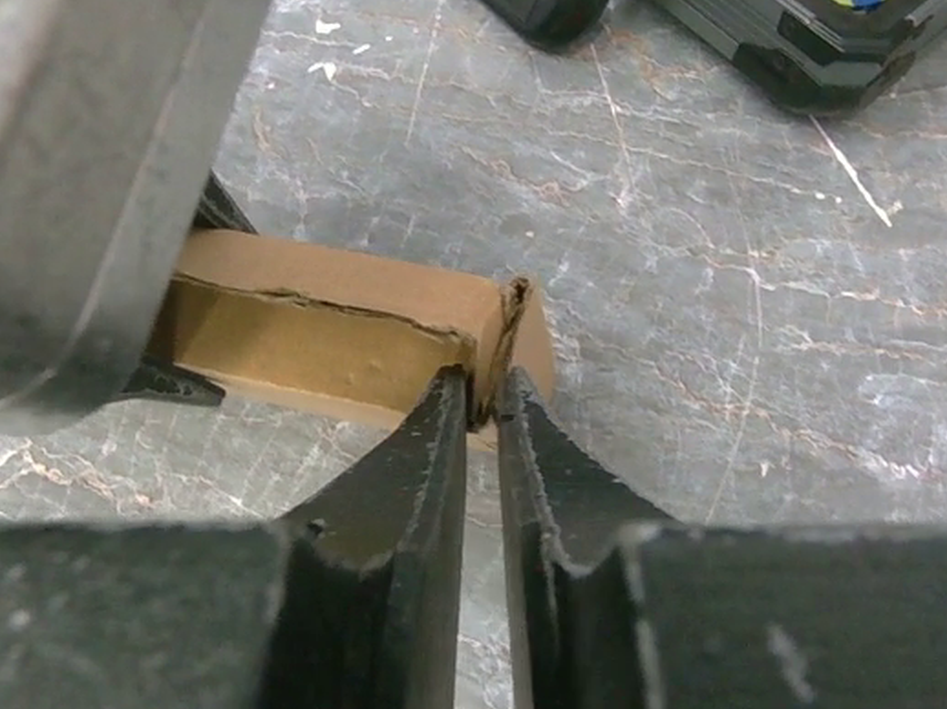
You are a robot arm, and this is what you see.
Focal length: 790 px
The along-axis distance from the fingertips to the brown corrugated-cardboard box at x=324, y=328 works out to 11 millimeters.
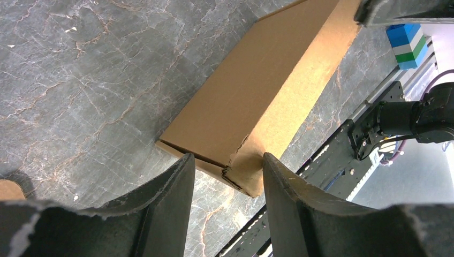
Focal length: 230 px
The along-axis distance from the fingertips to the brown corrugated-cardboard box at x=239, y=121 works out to 25 millimeters.
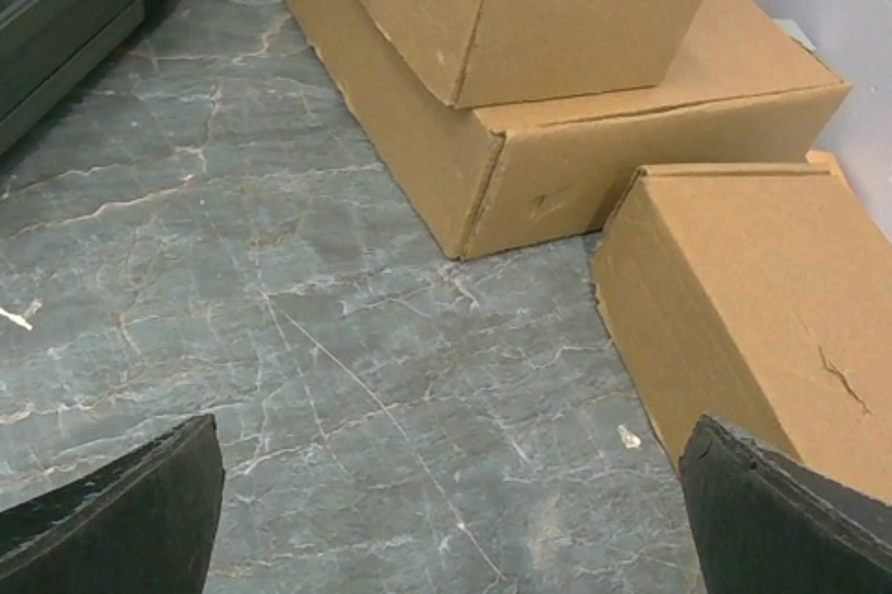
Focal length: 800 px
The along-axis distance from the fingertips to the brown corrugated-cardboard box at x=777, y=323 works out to 83 millimeters.
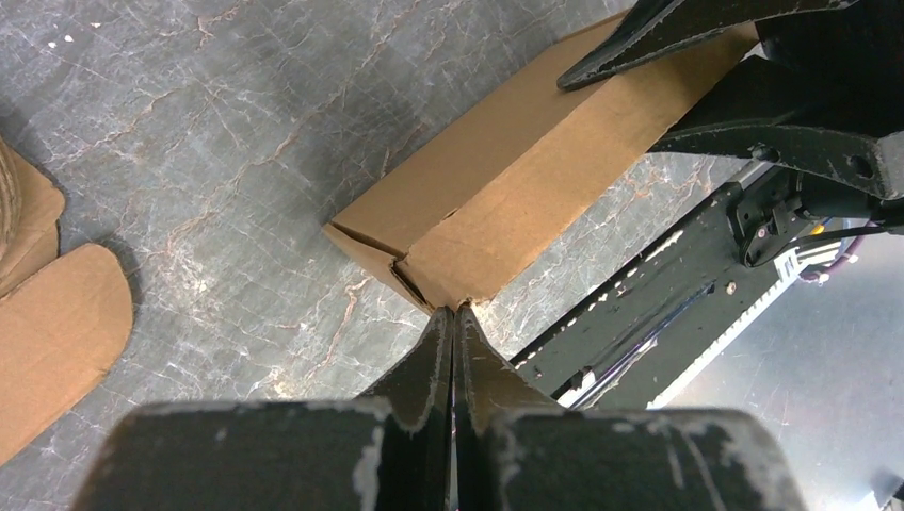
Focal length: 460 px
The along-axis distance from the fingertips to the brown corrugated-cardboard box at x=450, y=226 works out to 27 millimeters.
